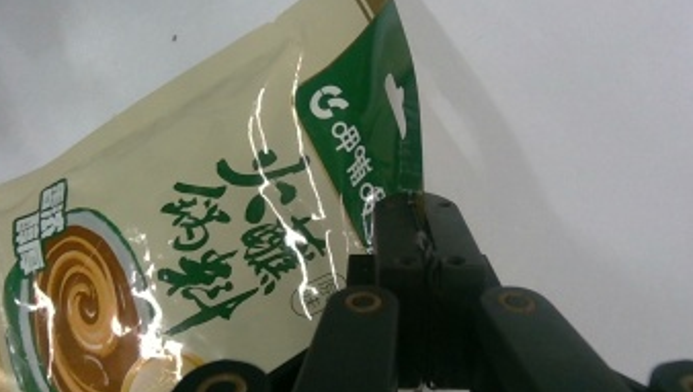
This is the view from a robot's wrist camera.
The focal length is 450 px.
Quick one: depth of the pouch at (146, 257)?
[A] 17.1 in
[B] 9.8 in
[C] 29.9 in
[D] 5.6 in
D
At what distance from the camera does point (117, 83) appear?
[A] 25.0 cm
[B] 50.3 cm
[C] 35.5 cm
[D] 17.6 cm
D
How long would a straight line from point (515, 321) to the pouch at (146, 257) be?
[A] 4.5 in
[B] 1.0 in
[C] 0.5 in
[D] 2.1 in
A
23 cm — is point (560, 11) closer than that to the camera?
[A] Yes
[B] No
A
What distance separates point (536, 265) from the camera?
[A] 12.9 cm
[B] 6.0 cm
A
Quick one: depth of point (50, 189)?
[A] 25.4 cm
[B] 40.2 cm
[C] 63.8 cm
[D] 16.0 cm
D
